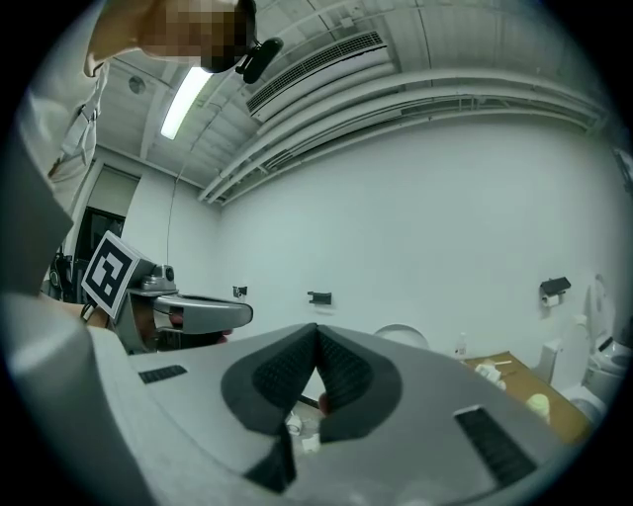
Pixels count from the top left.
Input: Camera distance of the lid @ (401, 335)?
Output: 0.611 m
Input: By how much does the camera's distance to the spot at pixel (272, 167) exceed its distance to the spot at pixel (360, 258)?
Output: 0.669 m
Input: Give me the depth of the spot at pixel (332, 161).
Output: 1.379 m
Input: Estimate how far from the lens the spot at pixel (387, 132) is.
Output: 1.125 m
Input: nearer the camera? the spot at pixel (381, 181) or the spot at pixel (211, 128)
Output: the spot at pixel (381, 181)
